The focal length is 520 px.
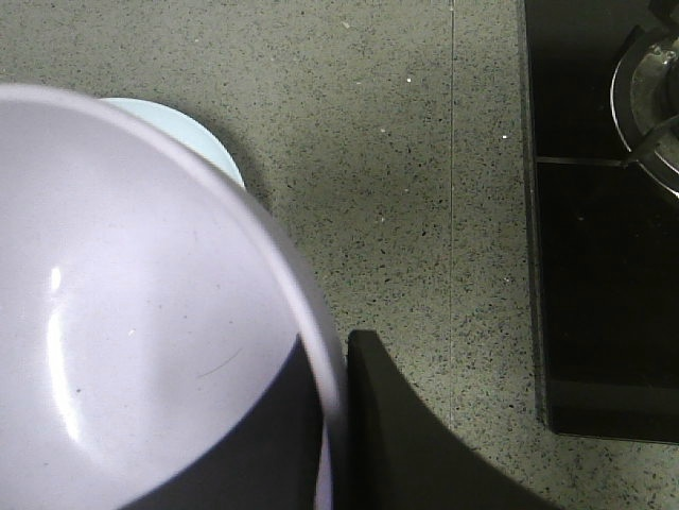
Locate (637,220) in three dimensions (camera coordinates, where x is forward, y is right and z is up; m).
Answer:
(0.367, 0.208, 0.013)

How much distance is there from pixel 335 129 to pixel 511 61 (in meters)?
0.156

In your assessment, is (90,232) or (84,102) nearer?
(84,102)

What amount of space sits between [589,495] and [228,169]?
1.032 feet

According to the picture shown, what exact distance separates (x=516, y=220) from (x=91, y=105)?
32.5 centimetres

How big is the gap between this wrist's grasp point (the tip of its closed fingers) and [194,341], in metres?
0.056

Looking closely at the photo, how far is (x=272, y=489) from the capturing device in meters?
0.061

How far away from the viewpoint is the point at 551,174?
0.384 meters

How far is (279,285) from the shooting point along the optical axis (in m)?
0.094

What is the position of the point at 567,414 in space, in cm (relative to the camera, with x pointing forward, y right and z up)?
(32.3, 14.0, -10.8)

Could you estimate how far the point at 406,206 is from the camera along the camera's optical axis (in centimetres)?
39.0

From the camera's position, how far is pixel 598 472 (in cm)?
31.6

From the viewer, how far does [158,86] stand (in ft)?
1.469

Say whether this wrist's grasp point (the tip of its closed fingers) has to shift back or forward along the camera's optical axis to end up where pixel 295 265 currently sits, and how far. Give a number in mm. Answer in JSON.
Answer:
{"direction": "back", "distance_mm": 23}

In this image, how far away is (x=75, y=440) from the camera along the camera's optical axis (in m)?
0.155

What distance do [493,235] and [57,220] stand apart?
0.297 meters

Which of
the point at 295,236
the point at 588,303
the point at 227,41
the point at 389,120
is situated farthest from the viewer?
the point at 227,41

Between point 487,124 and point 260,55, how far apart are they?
20.2 cm

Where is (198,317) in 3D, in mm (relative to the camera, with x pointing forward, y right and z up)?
(156, -41, -23)

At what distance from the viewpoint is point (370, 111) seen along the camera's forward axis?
427 mm

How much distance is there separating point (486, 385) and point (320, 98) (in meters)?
0.256

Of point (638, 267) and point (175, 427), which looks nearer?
point (175, 427)

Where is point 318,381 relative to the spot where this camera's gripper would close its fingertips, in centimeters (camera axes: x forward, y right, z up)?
(-2.8, -0.3, 0.5)

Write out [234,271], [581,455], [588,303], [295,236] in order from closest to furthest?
[234,271], [581,455], [588,303], [295,236]

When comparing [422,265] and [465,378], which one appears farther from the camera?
[422,265]

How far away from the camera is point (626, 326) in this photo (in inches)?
13.37

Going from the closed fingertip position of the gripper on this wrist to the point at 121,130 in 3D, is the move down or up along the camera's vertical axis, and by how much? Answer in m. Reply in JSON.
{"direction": "up", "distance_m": 0.055}
